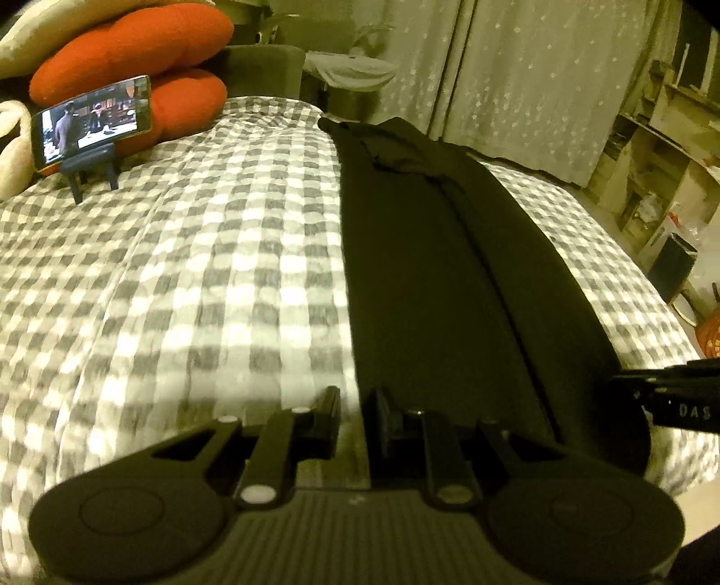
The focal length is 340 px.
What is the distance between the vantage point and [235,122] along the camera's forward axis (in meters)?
0.457

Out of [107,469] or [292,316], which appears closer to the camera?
[107,469]

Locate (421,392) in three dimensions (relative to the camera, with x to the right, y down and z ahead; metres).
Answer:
(0.034, 0.039, 0.172)

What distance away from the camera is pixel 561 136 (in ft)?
5.329

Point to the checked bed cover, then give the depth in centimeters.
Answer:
[202, 269], 21.0 centimeters

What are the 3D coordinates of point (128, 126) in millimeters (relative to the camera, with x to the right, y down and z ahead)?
(-265, -223, 279)

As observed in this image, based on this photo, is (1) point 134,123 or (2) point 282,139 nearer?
(1) point 134,123

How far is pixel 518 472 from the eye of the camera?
0.206 ft

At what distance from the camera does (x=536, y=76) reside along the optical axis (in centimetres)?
137.9

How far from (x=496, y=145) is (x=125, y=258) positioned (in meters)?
2.101

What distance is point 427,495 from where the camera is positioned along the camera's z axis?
0.060 m

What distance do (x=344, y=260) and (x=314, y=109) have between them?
535mm

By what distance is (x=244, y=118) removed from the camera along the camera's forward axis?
507mm

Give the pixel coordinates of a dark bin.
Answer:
[672,265]

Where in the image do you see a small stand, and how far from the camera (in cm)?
[88,159], 26.1 cm

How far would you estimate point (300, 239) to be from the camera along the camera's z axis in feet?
0.825

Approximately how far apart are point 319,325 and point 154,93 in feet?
1.522

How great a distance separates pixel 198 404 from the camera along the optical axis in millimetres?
148

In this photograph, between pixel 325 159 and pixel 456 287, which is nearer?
pixel 456 287

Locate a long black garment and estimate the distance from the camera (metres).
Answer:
[427, 269], 0.241 metres

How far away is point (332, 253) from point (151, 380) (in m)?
0.154
